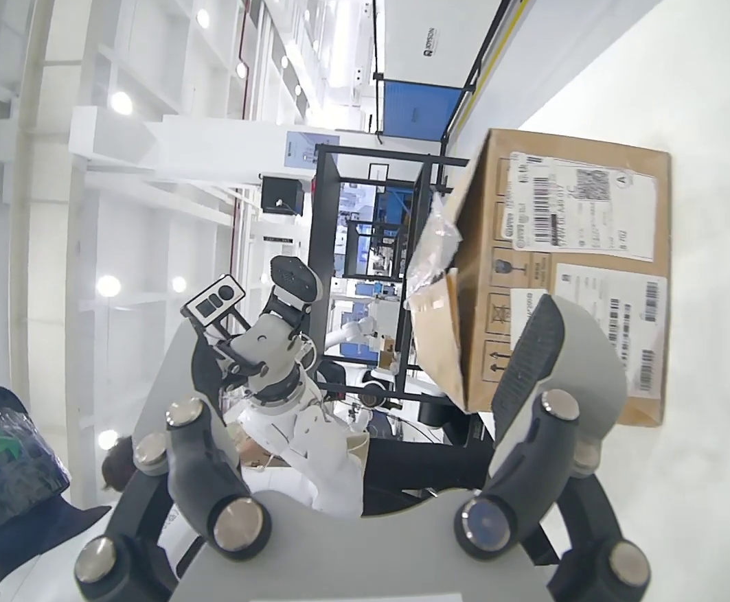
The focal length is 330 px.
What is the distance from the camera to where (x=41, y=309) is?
3.334 metres

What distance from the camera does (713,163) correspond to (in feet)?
0.702

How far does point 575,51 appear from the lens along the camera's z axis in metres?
1.466

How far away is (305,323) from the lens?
351 millimetres

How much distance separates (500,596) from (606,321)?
0.273 metres

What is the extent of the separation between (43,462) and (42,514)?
0.070 meters

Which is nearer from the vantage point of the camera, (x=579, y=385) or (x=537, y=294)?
(x=579, y=385)

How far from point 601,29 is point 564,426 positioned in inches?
77.37

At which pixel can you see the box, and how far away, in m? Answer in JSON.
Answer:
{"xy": [568, 250], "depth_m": 0.264}

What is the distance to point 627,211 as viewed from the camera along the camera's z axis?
0.262 m

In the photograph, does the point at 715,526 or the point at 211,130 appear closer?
the point at 715,526

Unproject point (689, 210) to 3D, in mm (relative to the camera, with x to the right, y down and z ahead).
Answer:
(259, -70, 238)

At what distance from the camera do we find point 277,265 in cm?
32.5

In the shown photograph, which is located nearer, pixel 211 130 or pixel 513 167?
pixel 513 167

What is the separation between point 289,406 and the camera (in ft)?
1.321

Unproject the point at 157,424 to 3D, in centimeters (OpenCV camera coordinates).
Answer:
(-5.2, 3.1, 8.5)

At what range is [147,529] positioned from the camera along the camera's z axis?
7.2 cm

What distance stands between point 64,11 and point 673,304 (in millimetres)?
5034
